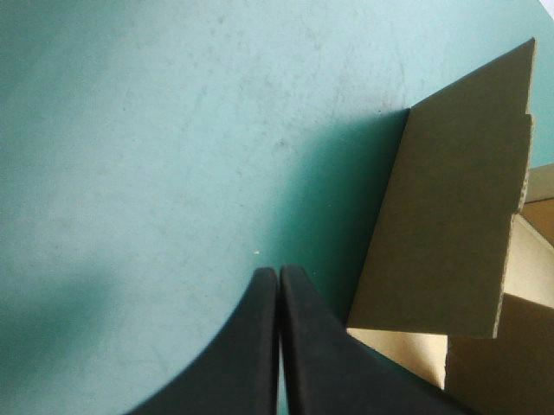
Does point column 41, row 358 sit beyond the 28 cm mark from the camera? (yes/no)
No
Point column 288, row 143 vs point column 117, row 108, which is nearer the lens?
Point column 117, row 108
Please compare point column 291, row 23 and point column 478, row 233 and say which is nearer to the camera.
Point column 478, row 233
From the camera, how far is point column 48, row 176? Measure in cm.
18.1 cm
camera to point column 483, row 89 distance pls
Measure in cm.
26.9 cm
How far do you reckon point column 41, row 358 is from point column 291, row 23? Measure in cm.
22.9 cm
